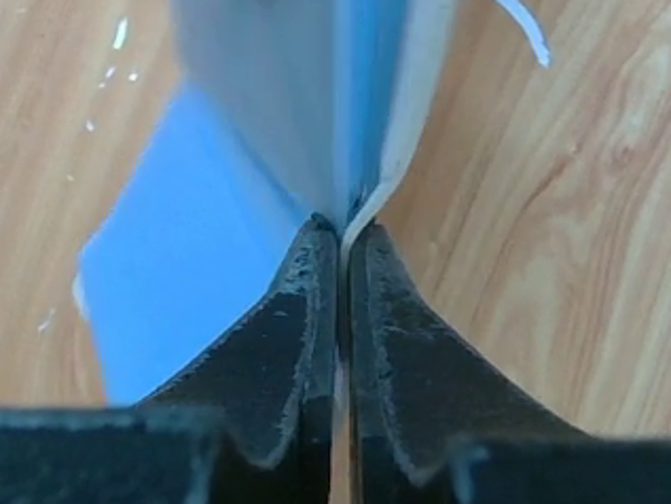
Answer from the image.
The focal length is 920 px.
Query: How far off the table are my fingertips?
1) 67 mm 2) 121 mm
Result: 1
